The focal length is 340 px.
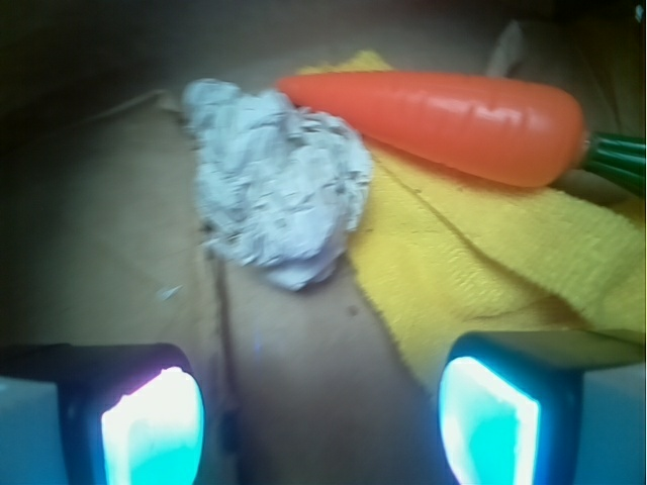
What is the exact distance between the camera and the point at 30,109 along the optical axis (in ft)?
0.39

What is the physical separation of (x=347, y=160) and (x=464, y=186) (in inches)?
1.74

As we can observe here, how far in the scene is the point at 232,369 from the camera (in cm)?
10.9

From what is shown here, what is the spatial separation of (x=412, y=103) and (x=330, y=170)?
0.04m

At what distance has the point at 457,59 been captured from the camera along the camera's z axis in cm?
12.2

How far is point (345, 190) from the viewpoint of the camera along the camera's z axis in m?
0.09

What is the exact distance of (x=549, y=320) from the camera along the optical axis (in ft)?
0.32

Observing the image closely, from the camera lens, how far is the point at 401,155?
0.372ft

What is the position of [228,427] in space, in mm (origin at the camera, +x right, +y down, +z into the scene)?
(-25, 58, 106)

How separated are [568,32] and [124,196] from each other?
18.2cm

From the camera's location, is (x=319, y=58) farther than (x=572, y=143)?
Yes

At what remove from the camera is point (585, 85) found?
0.12m

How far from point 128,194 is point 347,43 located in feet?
0.33

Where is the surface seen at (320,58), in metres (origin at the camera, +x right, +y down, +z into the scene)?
(0.005, -0.073, 0.126)

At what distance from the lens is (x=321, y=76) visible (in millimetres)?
114

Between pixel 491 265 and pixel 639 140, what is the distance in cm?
5.3

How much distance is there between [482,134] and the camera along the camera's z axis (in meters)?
0.09

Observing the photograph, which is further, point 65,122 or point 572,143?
point 65,122

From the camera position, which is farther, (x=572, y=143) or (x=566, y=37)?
(x=566, y=37)

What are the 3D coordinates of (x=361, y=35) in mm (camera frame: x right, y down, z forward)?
(21, -82, 126)

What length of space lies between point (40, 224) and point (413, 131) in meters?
0.14
